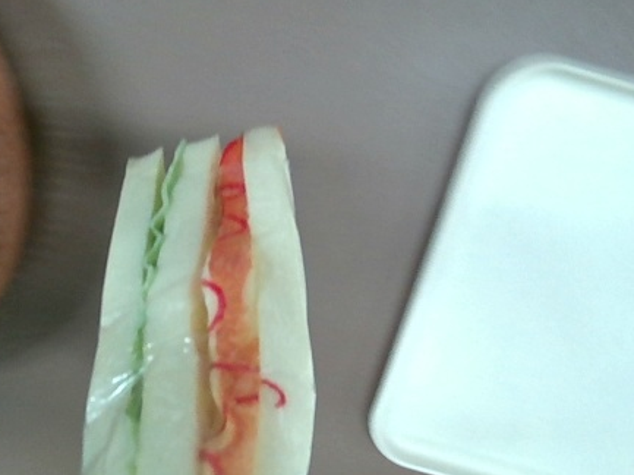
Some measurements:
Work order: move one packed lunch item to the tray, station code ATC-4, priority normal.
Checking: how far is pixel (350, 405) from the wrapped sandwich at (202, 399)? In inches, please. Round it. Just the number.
12
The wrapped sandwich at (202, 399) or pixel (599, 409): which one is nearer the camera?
wrapped sandwich at (202, 399)
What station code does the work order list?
ATC-4
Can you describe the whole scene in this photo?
A layered sandwich in clear plastic, showing pale bread with green and orange-red fillings, lies on a plain grey surface. To its right is part of a white, tray-like object with rounded corners. A reddish-brown curved edge peeks in at the far left.
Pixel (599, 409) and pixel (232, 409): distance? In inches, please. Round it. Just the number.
14
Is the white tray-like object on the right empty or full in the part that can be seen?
It looks empty.
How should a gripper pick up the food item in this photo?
Grip it gently across the outer bread sides so the soft layers aren't crushed.
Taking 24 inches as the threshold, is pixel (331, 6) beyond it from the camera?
no
